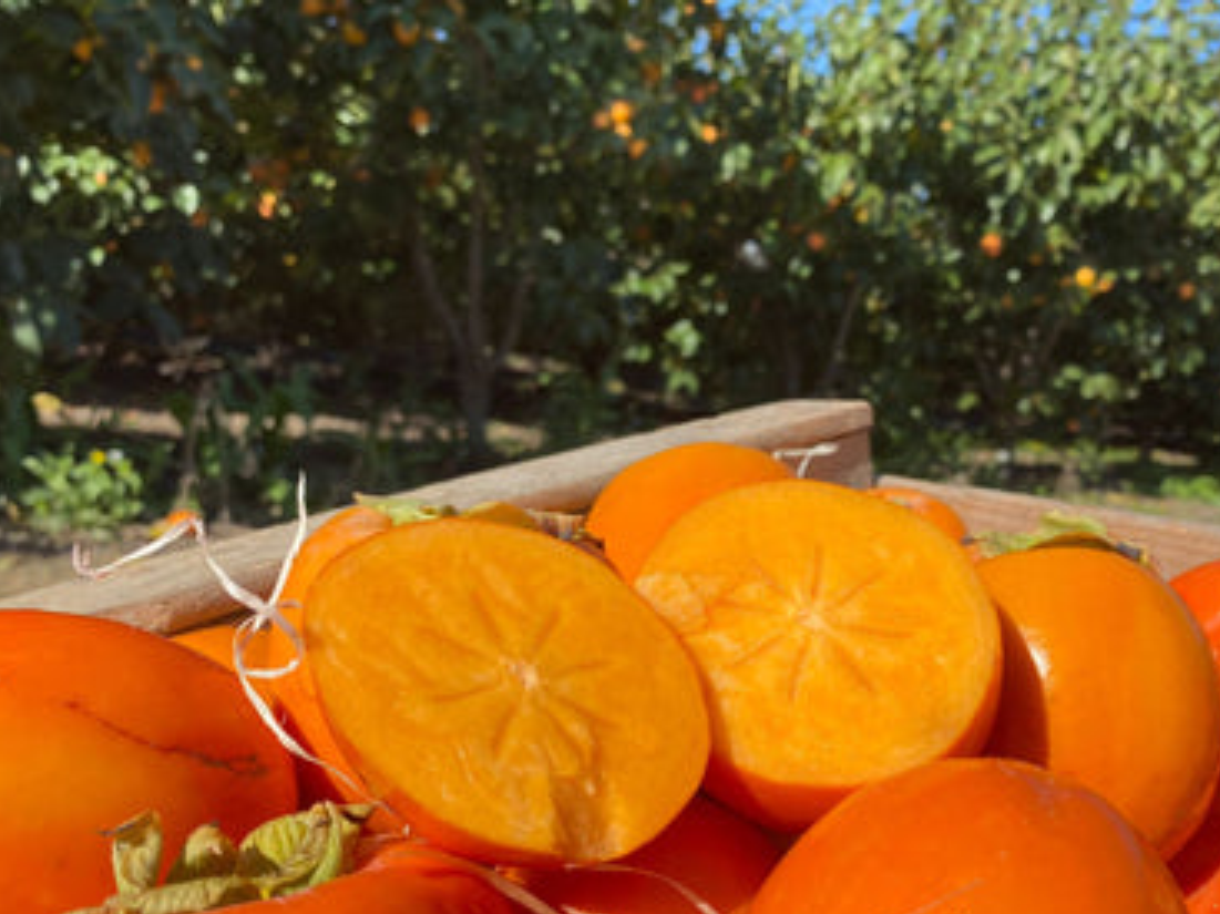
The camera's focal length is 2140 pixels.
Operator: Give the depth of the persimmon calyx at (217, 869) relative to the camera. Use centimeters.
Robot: roughly 33.2 cm
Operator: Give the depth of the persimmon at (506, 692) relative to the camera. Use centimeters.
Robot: roughly 35.0 cm
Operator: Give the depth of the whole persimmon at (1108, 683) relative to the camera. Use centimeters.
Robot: roughly 39.4 cm
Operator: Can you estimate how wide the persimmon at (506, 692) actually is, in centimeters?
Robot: roughly 7.0 cm
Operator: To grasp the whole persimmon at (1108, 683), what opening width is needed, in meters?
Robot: roughly 0.061 m
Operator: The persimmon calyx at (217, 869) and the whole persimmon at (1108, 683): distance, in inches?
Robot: roughly 6.4 in
